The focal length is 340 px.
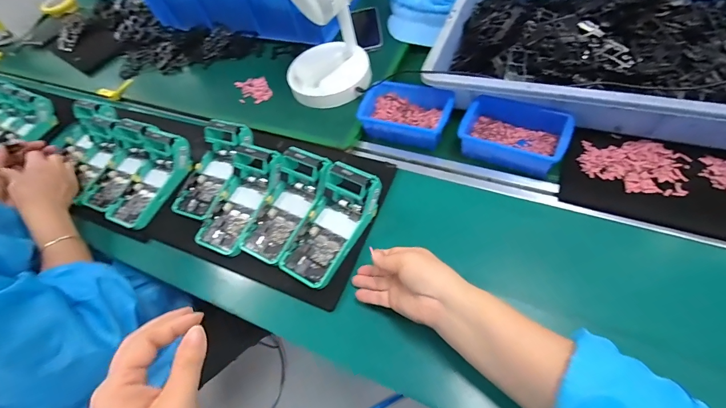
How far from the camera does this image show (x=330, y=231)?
503 millimetres

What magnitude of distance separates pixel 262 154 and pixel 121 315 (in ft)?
0.943

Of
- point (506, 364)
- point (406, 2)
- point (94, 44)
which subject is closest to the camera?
point (506, 364)

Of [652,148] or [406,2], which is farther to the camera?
[406,2]

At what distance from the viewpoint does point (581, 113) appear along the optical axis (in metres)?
0.507

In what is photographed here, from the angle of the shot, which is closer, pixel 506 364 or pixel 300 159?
pixel 506 364

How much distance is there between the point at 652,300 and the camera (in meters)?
0.427

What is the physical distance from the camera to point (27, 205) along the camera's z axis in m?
0.505

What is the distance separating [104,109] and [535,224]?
80.7cm

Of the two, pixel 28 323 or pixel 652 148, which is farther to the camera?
pixel 652 148

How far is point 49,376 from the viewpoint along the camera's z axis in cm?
37.7

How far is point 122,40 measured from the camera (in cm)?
85.2

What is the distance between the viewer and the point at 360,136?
2.002 feet

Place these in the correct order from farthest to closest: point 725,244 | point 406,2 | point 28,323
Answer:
point 406,2, point 725,244, point 28,323

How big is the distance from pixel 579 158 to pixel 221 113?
63.3cm

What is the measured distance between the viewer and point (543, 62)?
0.533 m

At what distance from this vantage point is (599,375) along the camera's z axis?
0.275 metres

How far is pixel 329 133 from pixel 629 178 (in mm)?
463

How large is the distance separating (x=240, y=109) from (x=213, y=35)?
26.9 cm

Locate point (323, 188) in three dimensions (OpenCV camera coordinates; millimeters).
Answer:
(-57, -22, 504)

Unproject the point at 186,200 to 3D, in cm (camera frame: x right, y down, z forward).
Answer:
(-29.4, -0.5, 57.1)

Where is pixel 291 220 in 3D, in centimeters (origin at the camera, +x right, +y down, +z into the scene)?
(-10.9, 2.5, 52.4)

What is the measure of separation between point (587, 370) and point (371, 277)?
24.9 cm
